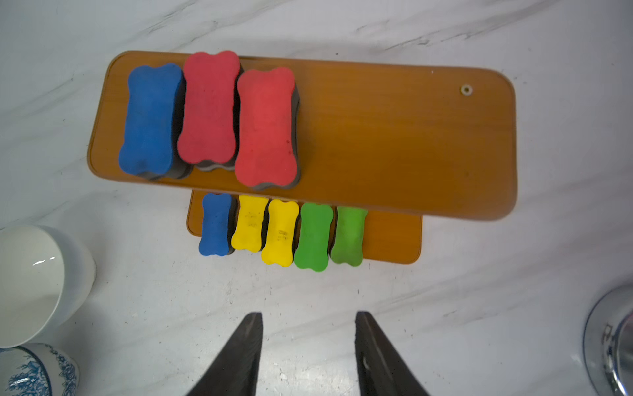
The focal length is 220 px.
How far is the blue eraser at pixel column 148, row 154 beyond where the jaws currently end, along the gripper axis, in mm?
The blue eraser at pixel column 148, row 154: 74 millimetres.

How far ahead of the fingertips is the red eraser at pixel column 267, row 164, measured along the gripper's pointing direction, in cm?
Roughly 6.5 centimetres ahead of the tips.

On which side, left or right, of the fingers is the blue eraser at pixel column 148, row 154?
Left for the blue eraser at pixel column 148, row 154.

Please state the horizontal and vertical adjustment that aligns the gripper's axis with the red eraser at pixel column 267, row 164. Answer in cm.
You'd move 2.6 centimetres left and 4.5 centimetres up.

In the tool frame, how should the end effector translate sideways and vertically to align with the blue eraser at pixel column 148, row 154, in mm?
Shift 102 millimetres left and 48 millimetres up.

